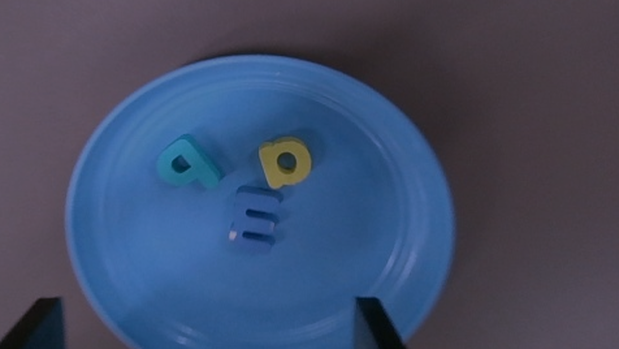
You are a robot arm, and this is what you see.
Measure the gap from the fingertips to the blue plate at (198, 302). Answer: 13.4 centimetres
